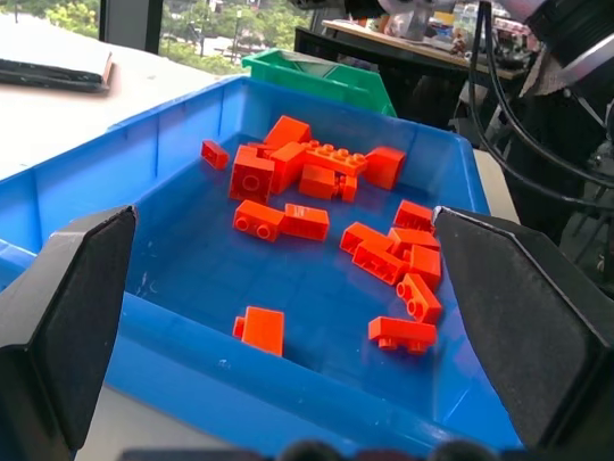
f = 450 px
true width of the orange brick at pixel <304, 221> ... 0.021 m
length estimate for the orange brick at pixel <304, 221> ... 0.030 m
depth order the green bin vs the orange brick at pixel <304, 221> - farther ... the green bin
